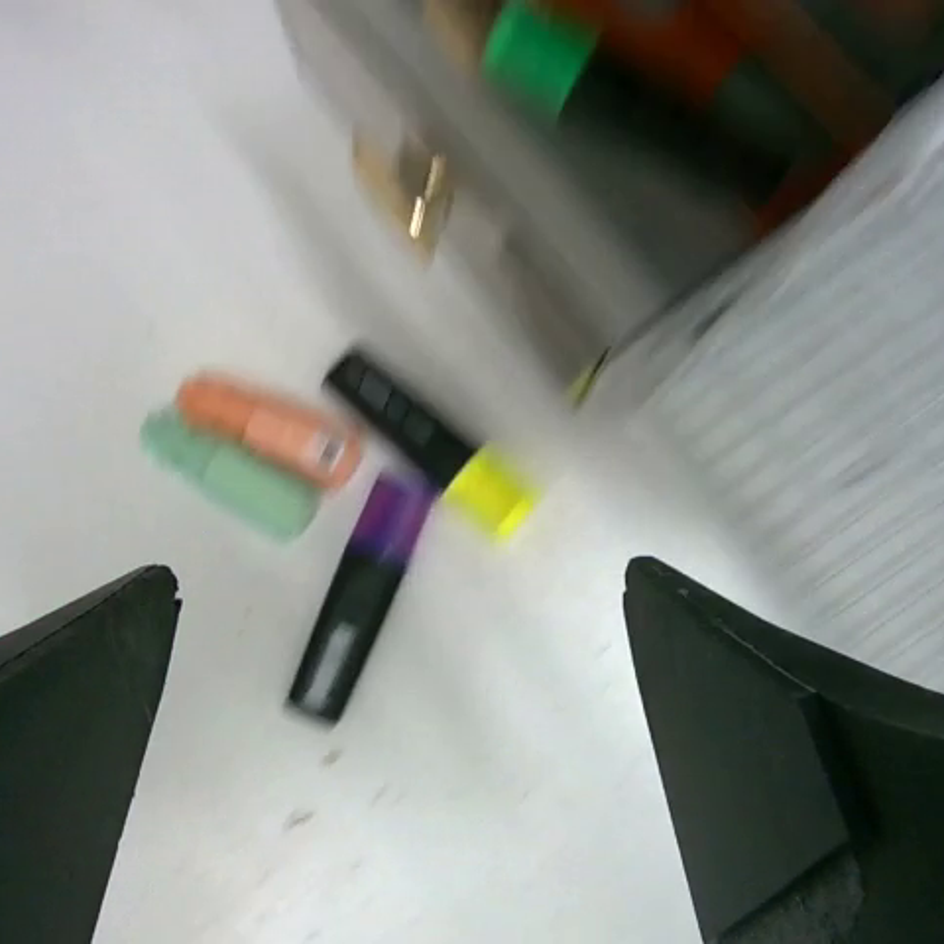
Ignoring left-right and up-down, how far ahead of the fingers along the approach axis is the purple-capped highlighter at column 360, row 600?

8.3 centimeters along the approach axis.

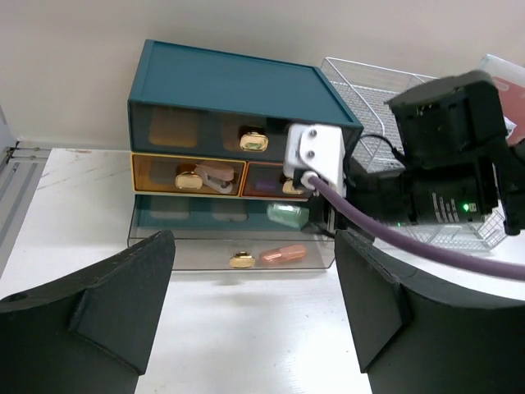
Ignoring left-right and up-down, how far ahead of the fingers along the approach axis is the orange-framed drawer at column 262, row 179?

26.3 centimeters along the approach axis.

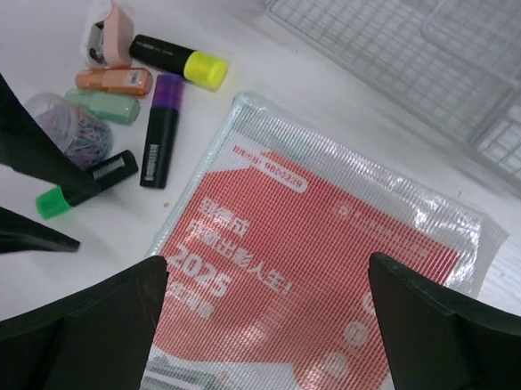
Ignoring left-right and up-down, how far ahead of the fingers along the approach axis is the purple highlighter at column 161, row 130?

17.9 centimeters along the approach axis.

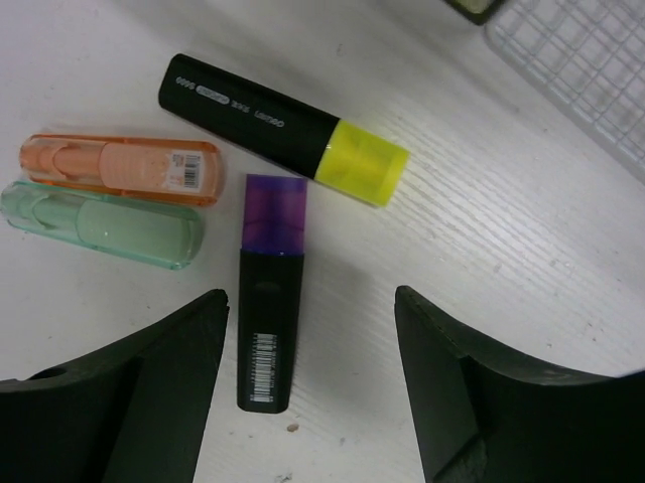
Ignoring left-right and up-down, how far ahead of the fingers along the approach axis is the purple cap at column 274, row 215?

3.3 centimeters along the approach axis.

